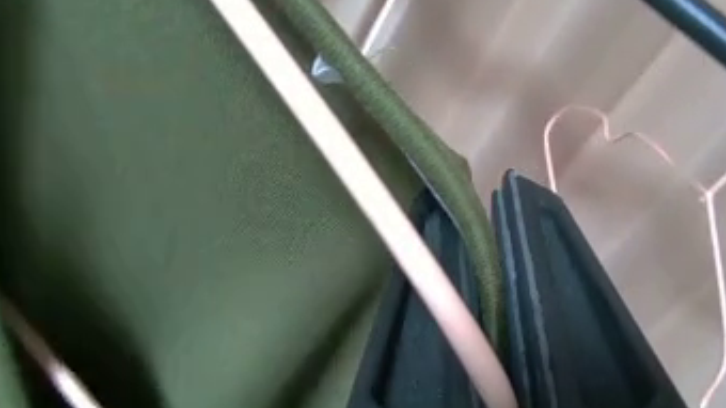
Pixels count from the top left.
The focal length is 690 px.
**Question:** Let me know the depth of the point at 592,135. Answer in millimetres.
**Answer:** approx. 675 millimetres

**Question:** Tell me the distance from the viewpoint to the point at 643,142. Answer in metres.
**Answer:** approx. 0.648 metres

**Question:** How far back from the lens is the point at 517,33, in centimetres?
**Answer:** approx. 67.0 centimetres

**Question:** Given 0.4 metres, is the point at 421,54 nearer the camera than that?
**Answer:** no

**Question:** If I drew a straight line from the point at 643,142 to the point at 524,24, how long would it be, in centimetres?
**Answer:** approx. 16.2 centimetres

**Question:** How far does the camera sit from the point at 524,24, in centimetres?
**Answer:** approx. 66.3 centimetres

